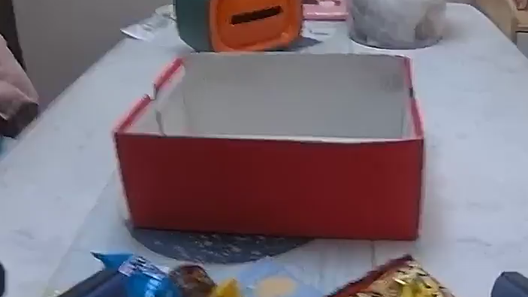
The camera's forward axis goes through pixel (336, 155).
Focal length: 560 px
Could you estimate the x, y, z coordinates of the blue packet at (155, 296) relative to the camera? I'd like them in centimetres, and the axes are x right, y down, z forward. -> (-11.1, 10.7, 37.3)
